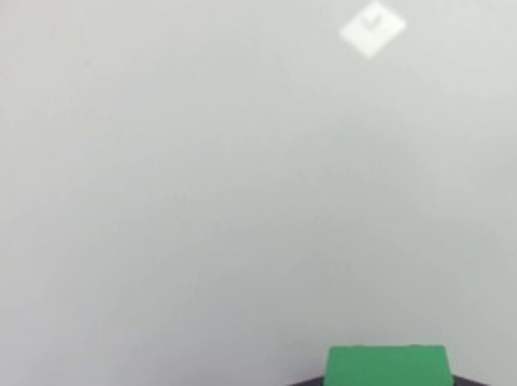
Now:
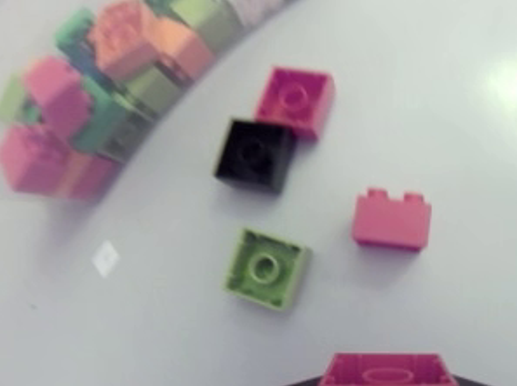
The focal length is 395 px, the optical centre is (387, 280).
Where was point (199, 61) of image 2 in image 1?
out of view
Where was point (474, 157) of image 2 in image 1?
out of view
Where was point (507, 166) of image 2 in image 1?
out of view
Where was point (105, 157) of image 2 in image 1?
out of view
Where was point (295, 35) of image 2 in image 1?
out of view
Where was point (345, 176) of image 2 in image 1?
out of view
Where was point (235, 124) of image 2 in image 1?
out of view
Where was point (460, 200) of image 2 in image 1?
out of view
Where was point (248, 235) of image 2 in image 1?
out of view
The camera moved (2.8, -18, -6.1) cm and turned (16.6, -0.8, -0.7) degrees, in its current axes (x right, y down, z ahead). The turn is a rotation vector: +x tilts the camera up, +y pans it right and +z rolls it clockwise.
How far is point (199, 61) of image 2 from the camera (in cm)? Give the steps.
Same point in image 1: out of view, so can't triangulate
Estimated depth ≈ 18.2 cm
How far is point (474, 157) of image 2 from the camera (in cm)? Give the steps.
Same point in image 1: out of view, so can't triangulate
Estimated depth ≈ 19.5 cm
